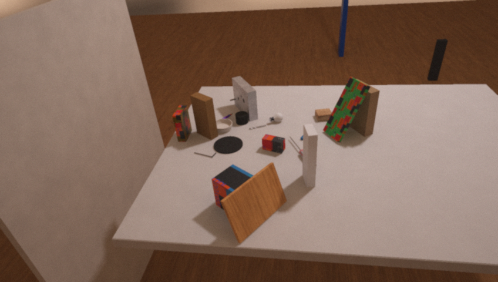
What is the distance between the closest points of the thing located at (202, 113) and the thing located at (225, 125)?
9 mm
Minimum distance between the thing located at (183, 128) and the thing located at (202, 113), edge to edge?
21 mm
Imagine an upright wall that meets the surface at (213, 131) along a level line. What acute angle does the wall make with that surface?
1 deg
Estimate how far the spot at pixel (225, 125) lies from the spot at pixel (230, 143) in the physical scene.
108 mm
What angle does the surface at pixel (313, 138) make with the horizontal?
90 deg
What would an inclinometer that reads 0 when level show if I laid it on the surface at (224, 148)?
0 deg
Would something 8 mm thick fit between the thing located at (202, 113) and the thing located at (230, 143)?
yes
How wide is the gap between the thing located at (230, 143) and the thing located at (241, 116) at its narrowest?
72 mm
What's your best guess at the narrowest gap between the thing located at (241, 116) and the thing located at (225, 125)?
19 mm
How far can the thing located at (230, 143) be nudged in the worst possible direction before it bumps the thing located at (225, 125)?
24 mm
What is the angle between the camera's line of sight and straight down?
56 deg
